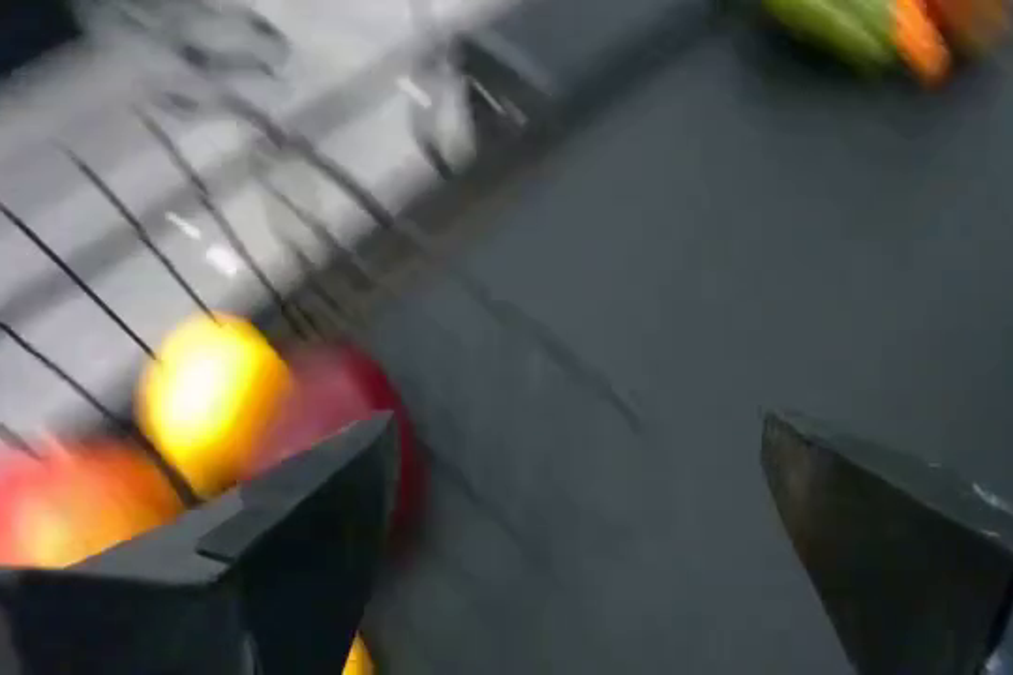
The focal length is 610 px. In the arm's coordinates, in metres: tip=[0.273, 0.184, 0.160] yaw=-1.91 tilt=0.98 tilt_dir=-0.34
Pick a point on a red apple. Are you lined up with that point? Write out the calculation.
Red apple: pixel (57, 507)
Going straight down, the gripper lands at: (553, 632)
Error right in the picture: about -0.177 m
Error up in the picture: about 0.030 m
Picture right, in the arm's axes = (cos(yaw), sin(yaw)) = (cos(-1.91), sin(-1.91)) = (-0.333, -0.943)
Picture up, in the arm's axes = (-sin(yaw), cos(yaw)) = (0.943, -0.333)
Move = error right * picture right + error up * picture up = -0.177 * (-0.333, -0.943) + 0.030 * (0.943, -0.333) = (0.087, 0.157) m
Target = tip + move = (0.273, 0.184) + (0.087, 0.157) = (0.360, 0.341) m
Distance to move = sqrt(0.087^2 + 0.157^2) = 0.179 m
Lined up (within 0.02 m)? 0.179 >= 0.02, so no
